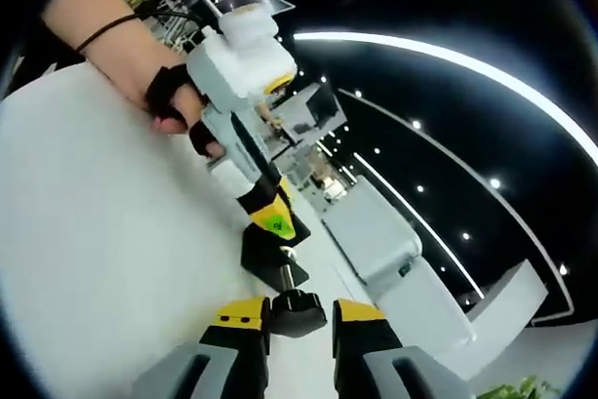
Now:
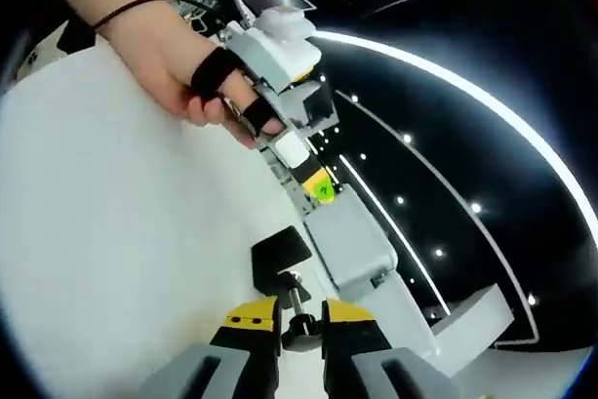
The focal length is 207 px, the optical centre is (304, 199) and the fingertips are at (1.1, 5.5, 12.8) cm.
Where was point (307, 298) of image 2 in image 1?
[304, 277]
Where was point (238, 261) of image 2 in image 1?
[229, 253]
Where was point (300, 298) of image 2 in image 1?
[294, 275]
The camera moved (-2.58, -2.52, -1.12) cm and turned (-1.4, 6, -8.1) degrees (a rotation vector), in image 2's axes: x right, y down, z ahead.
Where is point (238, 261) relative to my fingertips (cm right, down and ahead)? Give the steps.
Match in image 1: (229, 253)
Lens distortion: small
With the camera's turn undone = (229, 253) rotated by (1.4, -6, 8.1) degrees = (197, 237)
Disparity in x = 197 - 238 = -41 px
Pixels from centre = 197 - 304 = -107 px
Depth = (focal length × move right - pixels from centre × move ahead) / disparity = (207 × (-2.58) - (-107) × (-1.12)) / (-41) = (-534.06 - 119.84) / (-41) = -653.9 / (-41) = 15.9 cm
Right of the camera ≈ -5.5 cm
Down from the camera ≈ 5.2 cm
From the fingertips = (right, down, depth) - fingertips = (-5.5, 5.2, 15.9) - (1.1, 5.5, 12.8) = (-6.6, -0.3, 3.1) cm
Would the fingertips close on that exact spot? no
